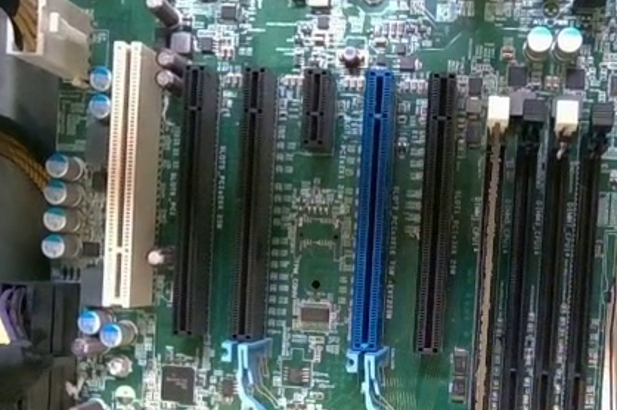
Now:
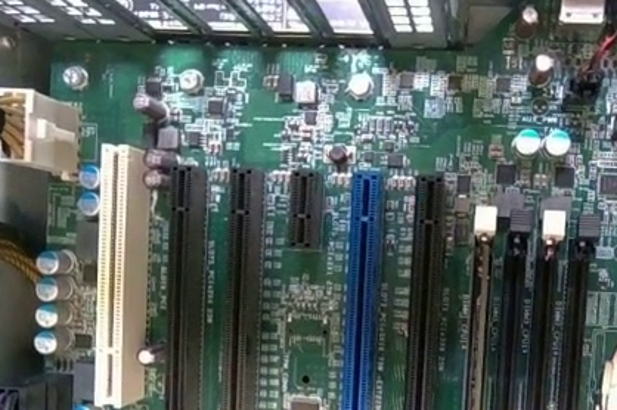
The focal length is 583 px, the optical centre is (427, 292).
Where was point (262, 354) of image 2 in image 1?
[272, 260]
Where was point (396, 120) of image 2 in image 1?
[408, 24]
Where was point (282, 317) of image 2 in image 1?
[293, 222]
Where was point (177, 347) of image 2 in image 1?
[187, 248]
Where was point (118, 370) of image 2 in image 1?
[127, 271]
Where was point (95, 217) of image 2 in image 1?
[106, 119]
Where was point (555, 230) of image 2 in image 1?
[568, 120]
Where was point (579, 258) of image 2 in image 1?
[591, 154]
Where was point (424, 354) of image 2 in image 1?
[436, 256]
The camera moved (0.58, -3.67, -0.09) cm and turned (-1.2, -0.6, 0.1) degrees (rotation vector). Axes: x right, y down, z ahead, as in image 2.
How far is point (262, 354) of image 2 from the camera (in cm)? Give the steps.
Match in image 1: (272, 260)
Lens distortion: small
With the camera's turn undone = (272, 260) rotated by (1.2, 0.6, -0.1) degrees = (278, 248)
Parallax in y = 248 - 354 = -106 px
Pixels from centre = 248 - 292 = -44 px
Depth = (focal length × move down - pixels from centre × move ahead) / parallax = (583 × (-3.67) - (-44) × (-0.09)) / (-106) = (-2139.61 - 3.96) / (-106) = -2143.57 / (-106) = 20.2 cm
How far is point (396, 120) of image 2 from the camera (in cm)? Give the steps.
Match in image 1: (408, 24)
Lens distortion: small
With the camera's turn undone = (408, 24) rotated by (1.2, 0.6, -0.1) degrees = (413, 9)
Parallax in y = 9 - 120 = -111 px
Pixels from centre = 9 - 292 = -283 px
Depth = (focal length × move down - pixels from centre × move ahead) / parallax = (583 × (-3.67) - (-283) × (-0.09)) / (-111) = (-2139.61 - 25.47) / (-111) = -2165.08 / (-111) = 19.5 cm
